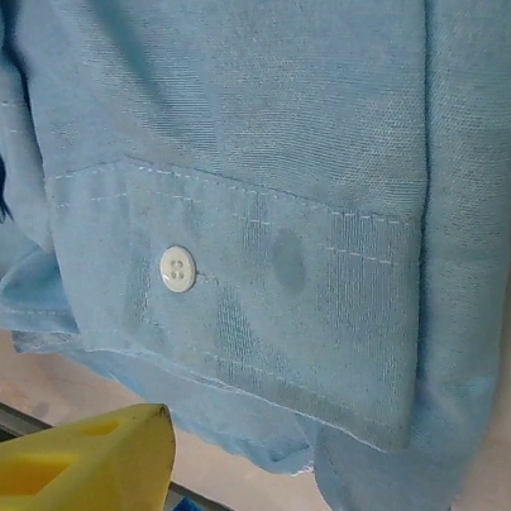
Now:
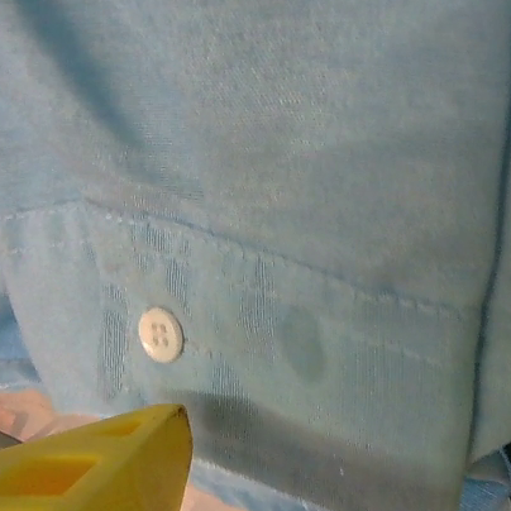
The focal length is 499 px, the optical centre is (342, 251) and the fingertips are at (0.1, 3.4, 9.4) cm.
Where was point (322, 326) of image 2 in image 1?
[303, 244]
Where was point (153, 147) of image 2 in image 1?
[180, 108]
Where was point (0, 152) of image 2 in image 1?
[57, 124]
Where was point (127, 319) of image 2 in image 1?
[151, 258]
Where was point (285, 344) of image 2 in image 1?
[275, 263]
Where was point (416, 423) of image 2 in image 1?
[375, 318]
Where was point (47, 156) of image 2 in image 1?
[95, 125]
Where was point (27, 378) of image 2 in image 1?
[61, 327]
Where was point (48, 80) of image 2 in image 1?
[104, 51]
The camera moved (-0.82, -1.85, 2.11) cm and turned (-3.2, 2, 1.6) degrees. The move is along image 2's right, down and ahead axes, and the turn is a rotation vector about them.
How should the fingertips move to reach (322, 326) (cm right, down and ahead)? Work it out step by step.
In image 1: (303, 244)
Lens distortion: small
Without the rotation = (303, 244) rotated by (3.2, -2, -1.6) degrees = (285, 217)
Parallax in y = 217 - 326 = -109 px
Pixels from centre = 217 - 251 = -34 px
Depth = (focal length · move down - pixels from centre · move ahead) / parallax = (499 · (-1.85) - (-34) · 2.11) / (-109) = (-923.15 - (-71.74)) / (-109) = -851.41 / (-109) = 7.8 cm
Right of the camera = (x - centre x) · depth / focal length = (322 - 342) · 7.8 / 499 = -0.3 cm
Down from the camera = (y - centre y) · depth / focal length = (326 - 251) · 7.8 / 499 = 1.2 cm
From the fingertips = (right, down, depth) - fingertips = (-0.3, 1.2, 7.8) - (0.1, 3.4, 9.4) = (-0.4, -2.2, -1.6) cm
Between the fingers? no
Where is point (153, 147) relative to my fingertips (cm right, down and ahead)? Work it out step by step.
In image 1: (180, 108)
Lens distortion: small
Without the rotation = (180, 108) rotated by (3.2, -2, -1.6) degrees = (153, 80)
Parallax in y = 80 - 147 = -67 px
Pixels from centre = 80 - 251 = -171 px
Depth = (focal length · move down - pixels from centre · move ahead) / parallax = (499 · (-1.85) - (-171) · 2.11) / (-67) = (-923.15 - (-360.81)) / (-67) = -562.34 / (-67) = 8.4 cm
Right of the camera = (x - centre x) · depth / focal length = (153 - 342) · 8.4 / 499 = -3.2 cm
Down from the camera = (y - centre y) · depth / focal length = (147 - 251) · 8.4 / 499 = -1.8 cm
From the fingertips = (right, down, depth) - fingertips = (-3.2, -1.8, 8.4) - (0.1, 3.4, 9.4) = (-3.3, -5.2, -1.0) cm
Between the fingers? no
